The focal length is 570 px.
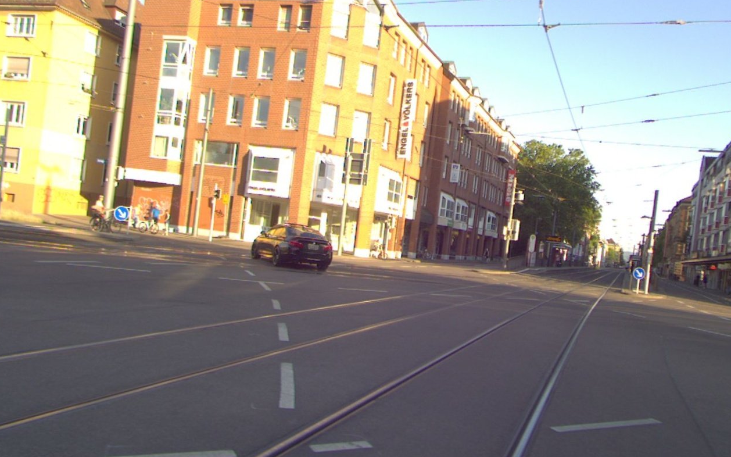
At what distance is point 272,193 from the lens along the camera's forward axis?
129 feet

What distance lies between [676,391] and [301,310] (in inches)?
248

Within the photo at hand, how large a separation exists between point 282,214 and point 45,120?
1865 centimetres

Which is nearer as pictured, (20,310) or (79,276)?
(20,310)

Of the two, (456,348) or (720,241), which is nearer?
(456,348)

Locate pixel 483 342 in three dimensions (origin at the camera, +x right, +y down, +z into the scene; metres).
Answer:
(1.95, 1.79, 9.20)

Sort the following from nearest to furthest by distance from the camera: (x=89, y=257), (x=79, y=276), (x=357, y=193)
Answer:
(x=79, y=276)
(x=89, y=257)
(x=357, y=193)

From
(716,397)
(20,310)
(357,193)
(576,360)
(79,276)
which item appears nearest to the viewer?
(716,397)

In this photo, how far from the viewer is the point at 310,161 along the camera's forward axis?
129ft

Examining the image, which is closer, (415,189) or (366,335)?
(366,335)

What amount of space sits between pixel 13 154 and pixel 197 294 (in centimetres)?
4328

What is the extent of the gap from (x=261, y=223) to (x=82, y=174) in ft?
52.1

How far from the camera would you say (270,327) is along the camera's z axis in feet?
27.4

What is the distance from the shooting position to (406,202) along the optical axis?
4718cm

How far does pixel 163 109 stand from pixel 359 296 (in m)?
37.8

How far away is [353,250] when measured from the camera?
135ft

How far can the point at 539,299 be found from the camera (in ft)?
61.7

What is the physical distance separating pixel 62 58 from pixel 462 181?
3765 centimetres

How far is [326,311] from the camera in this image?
10642mm

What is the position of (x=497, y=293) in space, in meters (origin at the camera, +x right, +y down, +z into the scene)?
(4.55, 2.16, 19.39)

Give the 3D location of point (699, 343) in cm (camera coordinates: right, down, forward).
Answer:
(732, 243, 1186)

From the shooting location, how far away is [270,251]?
21107mm

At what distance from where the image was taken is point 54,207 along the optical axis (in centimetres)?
4693
